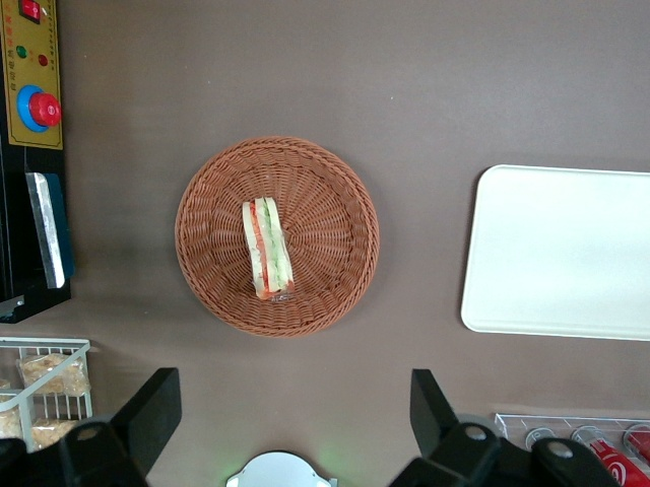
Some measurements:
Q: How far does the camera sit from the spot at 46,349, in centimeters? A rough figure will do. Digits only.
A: 66
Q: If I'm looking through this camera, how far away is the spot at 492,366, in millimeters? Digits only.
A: 653
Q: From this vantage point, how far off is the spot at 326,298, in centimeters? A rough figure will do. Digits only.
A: 61
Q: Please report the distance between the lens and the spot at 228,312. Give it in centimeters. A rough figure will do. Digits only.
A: 60
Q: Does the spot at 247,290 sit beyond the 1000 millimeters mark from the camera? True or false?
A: false
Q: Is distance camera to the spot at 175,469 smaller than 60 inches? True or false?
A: true
